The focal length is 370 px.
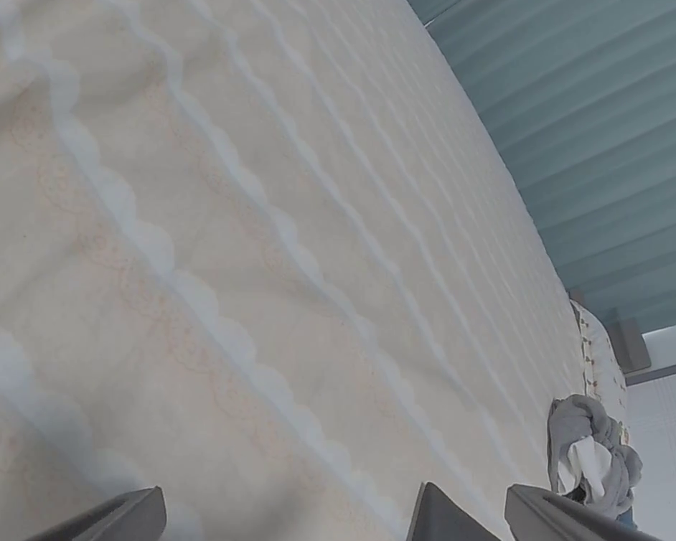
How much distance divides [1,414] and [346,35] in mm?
509

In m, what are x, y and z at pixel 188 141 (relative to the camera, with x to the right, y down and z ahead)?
(-0.079, -0.070, 0.188)

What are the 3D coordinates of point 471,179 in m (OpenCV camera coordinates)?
(0.241, -0.168, 0.654)

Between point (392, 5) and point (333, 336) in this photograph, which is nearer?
point (333, 336)

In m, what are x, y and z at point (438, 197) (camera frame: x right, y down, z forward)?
(0.125, -0.092, 0.457)

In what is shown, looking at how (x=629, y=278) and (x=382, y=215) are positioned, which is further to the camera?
(x=629, y=278)

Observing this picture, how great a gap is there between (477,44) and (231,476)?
5.424 feet

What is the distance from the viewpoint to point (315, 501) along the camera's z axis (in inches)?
6.39

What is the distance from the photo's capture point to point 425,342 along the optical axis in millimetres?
297

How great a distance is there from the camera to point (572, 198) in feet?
4.703

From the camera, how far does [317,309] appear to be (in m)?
0.214

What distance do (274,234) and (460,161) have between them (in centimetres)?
51.8

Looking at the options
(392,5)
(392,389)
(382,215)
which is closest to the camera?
(392,389)

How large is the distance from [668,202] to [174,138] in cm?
182.1

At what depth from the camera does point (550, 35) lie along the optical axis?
1191mm

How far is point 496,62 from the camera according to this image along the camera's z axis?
4.355 feet

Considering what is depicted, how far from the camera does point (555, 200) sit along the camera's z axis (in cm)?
146.7

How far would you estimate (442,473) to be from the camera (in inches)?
9.93

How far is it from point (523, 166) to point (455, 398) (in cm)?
145.3

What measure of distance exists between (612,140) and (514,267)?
1078 millimetres

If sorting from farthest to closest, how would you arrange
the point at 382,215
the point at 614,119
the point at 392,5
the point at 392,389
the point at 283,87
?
the point at 614,119 > the point at 392,5 > the point at 382,215 > the point at 283,87 > the point at 392,389

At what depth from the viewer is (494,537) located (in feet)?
0.825

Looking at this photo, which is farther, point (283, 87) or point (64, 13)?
point (283, 87)
